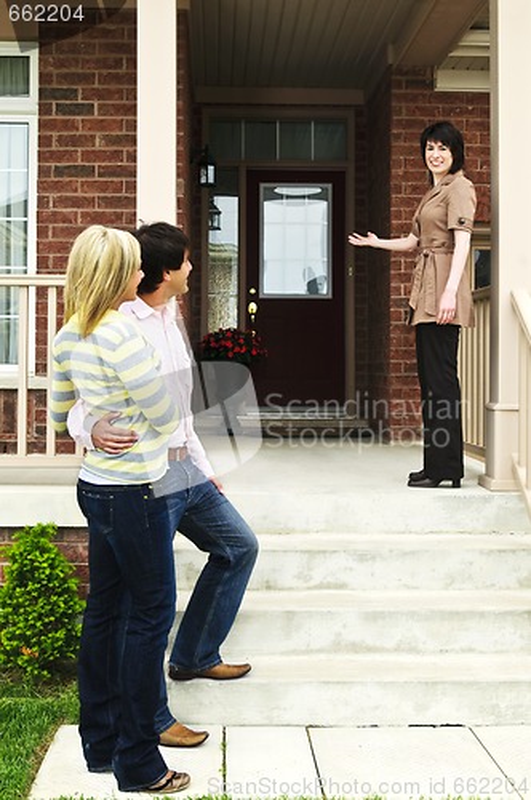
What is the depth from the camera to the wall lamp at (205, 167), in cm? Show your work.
Opposite edges: (201, 149), (212, 188)
True span across the line of sight ~ 33.1 cm
Apparent span = sqrt((212 - 201)**2 + (188 - 149)**2) = 41 px
Focal length ~ 920 px
Depth = focal length * true span / apparent span = 920 * 33.1 / 41 = 742.7 cm
